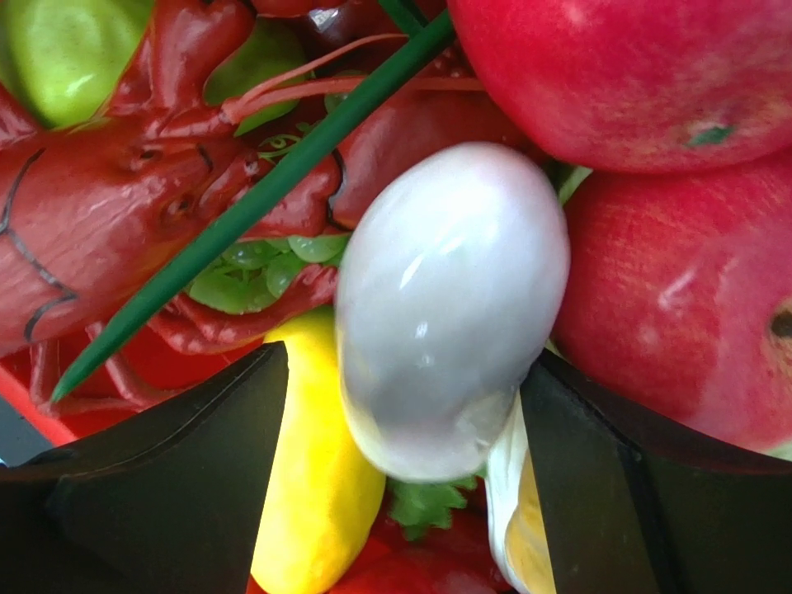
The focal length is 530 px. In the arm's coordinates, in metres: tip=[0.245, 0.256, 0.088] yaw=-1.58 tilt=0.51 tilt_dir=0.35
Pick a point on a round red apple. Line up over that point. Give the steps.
Round red apple: pixel (735, 298)
Going straight down, the gripper lands at: (399, 356)
Offset right in the image ≈ 0.071 m
Offset up in the image ≈ 0.035 m
Image right, in the arm's axes = (cos(yaw), sin(yaw)) = (cos(-1.58), sin(-1.58)) = (-0.009, -1.000)
Image up, in the arm's axes = (-sin(yaw), cos(yaw)) = (1.000, -0.009)
Move = offset right * image right + offset up * image up = 0.071 * (-0.009, -1.000) + 0.035 * (1.000, -0.009) = (0.034, -0.071) m
New position = tip + move = (0.245, 0.256) + (0.034, -0.071) = (0.279, 0.185) m
Length of the move = sqrt(0.034^2 + (-0.071)^2) = 0.079 m
Lined up before the move (within 0.02 m)? 0.079 >= 0.02, so no
